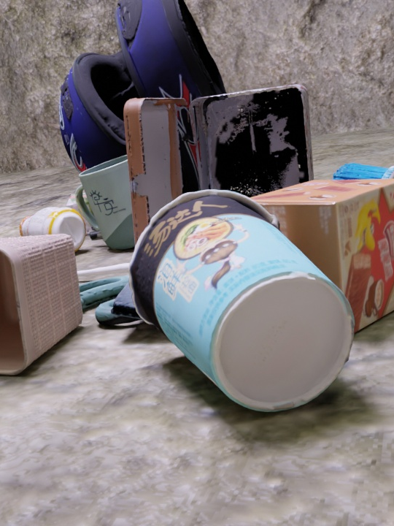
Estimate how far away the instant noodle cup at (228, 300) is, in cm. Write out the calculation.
Edges: (153, 216), (334, 380)
True size ≈ 14.2 cm
Size in pixels = sqrt((334 - 153)^2 + (380 - 216)^2) = 244 px
Focal length ≈ 670 px
Distance from the camera = focal length * true size / size in pixels = 670 * 14.2 / 244 = 39.0 cm
